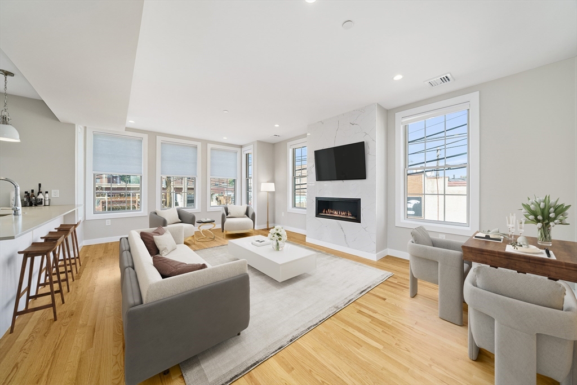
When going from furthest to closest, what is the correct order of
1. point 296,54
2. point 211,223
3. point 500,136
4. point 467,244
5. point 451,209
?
point 211,223 > point 451,209 > point 500,136 > point 296,54 > point 467,244

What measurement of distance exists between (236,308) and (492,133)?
401 cm

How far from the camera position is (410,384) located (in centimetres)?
141

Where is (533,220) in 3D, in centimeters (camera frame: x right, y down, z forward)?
(225, 25, 193)

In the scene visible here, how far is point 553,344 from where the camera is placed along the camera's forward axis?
1181 mm

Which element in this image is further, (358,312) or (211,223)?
(211,223)

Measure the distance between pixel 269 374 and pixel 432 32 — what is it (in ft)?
10.9

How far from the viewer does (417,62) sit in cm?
257

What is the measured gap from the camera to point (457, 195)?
11.2 ft

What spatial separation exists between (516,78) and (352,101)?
2.15 m

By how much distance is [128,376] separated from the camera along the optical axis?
4.09ft

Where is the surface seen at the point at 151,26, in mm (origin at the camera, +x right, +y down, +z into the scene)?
(-1275, -1539, 1950)

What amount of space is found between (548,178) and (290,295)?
354 cm

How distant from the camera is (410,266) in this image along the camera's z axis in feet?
8.06

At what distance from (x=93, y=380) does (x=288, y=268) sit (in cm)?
189

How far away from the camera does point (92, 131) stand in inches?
187

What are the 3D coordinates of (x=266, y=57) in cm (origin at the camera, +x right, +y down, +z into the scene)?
(-26, -157, 245)

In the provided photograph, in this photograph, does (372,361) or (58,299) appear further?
(58,299)

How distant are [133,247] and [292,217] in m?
4.55

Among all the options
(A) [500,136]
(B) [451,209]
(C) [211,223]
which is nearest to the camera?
(A) [500,136]

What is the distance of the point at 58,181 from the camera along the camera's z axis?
12.2 ft

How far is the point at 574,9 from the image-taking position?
182 centimetres

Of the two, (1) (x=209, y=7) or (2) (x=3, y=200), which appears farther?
(2) (x=3, y=200)
